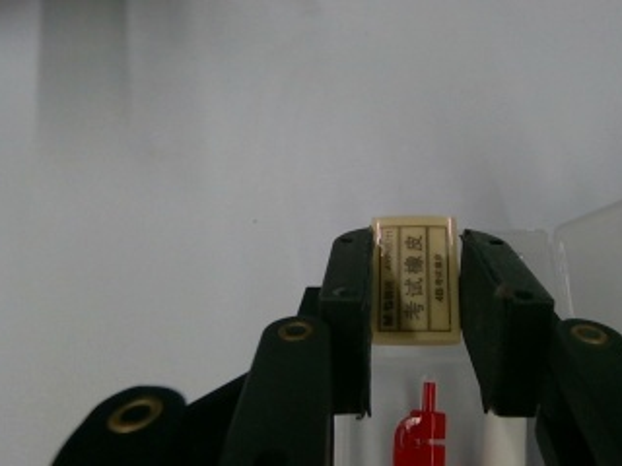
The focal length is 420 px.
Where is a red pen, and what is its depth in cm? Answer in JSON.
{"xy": [422, 428], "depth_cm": 13.1}
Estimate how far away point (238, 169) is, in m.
0.176
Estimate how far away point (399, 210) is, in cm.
16.9
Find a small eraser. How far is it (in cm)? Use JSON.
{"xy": [416, 315], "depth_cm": 9.0}
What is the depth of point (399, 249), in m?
0.093
